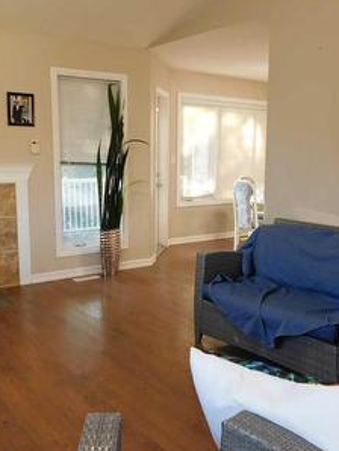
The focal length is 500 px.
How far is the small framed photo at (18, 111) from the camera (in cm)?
451.6
